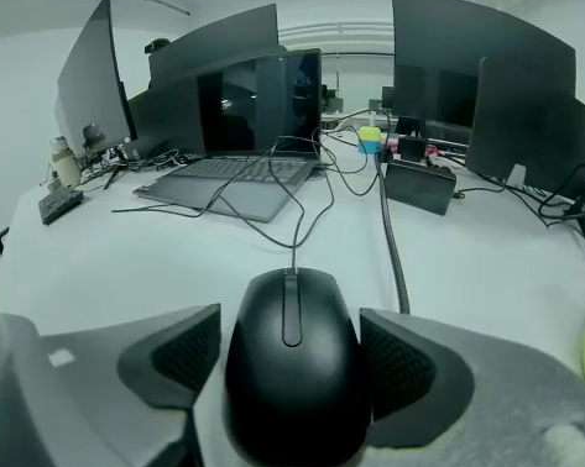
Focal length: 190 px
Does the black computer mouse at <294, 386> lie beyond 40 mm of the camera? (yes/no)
Yes
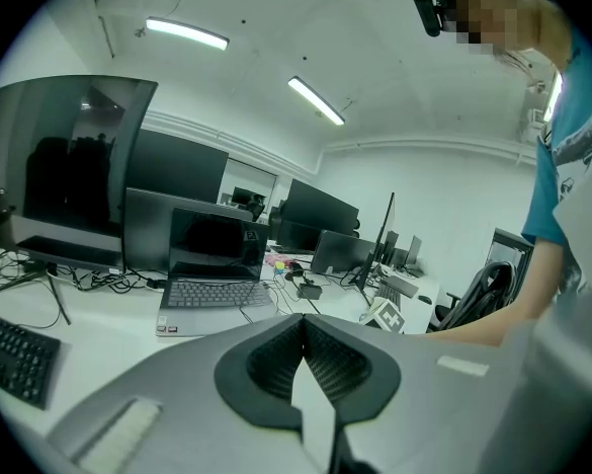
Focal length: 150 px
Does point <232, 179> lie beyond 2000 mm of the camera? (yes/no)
Yes
